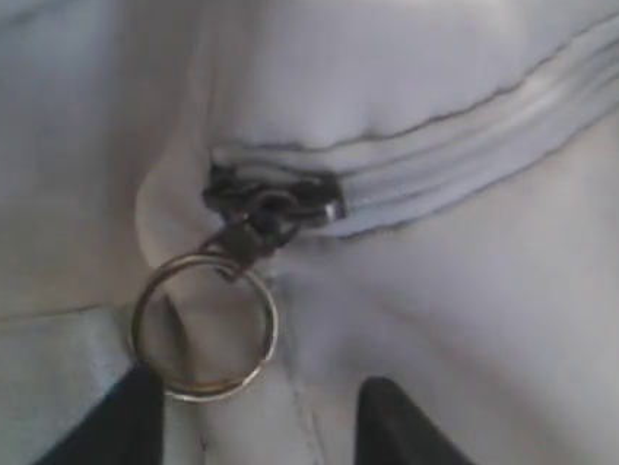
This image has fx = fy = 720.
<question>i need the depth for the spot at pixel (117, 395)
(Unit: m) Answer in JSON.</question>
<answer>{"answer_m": 0.100}</answer>
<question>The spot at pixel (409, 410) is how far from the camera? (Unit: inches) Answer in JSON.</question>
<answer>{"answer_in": 4.1}</answer>
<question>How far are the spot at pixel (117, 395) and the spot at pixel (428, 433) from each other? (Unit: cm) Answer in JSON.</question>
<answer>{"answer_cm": 4.3}</answer>
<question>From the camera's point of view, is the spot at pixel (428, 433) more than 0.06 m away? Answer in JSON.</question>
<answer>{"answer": true}</answer>
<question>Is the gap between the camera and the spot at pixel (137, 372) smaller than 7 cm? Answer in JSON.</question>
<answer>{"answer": false}</answer>
